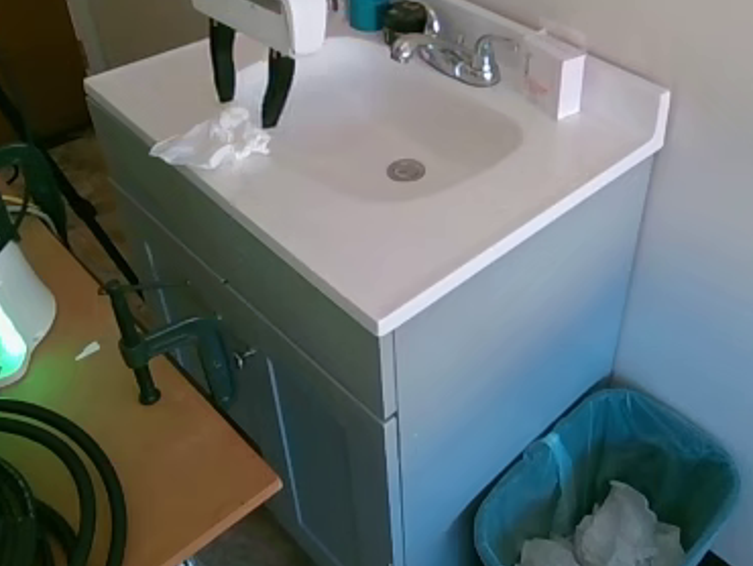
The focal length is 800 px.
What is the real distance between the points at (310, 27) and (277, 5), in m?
0.042
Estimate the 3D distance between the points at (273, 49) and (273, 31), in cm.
2.5
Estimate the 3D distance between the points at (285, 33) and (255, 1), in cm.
5.8
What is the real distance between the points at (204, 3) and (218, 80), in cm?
8.8
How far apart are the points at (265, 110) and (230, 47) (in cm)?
9.7
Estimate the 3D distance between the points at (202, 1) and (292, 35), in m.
0.166
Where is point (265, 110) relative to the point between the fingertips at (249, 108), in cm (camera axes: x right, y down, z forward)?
3.0, 0.5, -3.9
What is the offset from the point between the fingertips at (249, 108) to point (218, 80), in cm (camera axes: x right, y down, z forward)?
-3.8, -3.4, 0.8
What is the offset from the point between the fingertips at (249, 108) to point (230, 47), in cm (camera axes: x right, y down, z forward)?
-2.0, -7.0, -0.2
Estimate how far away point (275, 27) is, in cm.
81.9
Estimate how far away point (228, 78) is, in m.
0.925
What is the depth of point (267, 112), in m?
0.873
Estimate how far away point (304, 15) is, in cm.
79.9
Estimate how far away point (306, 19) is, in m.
0.802
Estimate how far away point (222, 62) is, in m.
0.911
